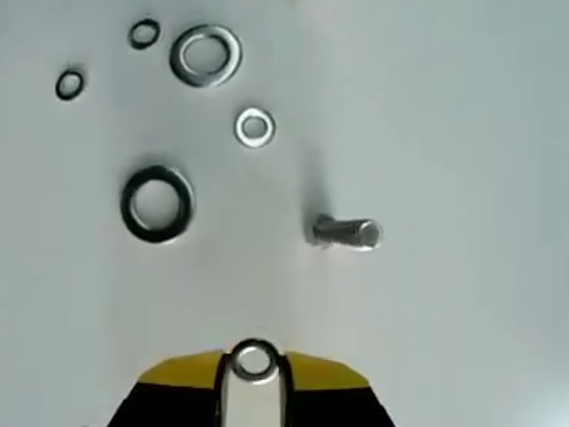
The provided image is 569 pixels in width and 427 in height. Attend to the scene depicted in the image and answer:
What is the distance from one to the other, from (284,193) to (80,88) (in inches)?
4.60

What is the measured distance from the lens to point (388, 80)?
0.559 feet

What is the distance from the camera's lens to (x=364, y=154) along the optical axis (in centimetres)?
16.6

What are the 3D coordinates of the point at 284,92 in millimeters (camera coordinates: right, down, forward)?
(1, -59, 161)

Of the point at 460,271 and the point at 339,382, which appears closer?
the point at 339,382

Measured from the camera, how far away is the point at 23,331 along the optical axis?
0.14m

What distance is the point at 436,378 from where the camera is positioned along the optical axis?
169mm

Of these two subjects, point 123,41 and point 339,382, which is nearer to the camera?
point 339,382

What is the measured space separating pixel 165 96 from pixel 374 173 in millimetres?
108

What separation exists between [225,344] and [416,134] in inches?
5.61

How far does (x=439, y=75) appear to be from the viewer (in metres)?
0.18

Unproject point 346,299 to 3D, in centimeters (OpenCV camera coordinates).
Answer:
(3.0, 4.1, 16.2)

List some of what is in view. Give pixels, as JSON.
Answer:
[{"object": "small silver steel washer", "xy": [258, 359]}]

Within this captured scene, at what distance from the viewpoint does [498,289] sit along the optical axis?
0.18 metres

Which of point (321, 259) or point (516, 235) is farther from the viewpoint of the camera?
point (516, 235)

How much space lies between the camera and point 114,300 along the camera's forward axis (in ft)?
0.48

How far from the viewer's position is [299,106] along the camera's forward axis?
162mm

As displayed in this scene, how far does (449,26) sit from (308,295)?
0.602ft
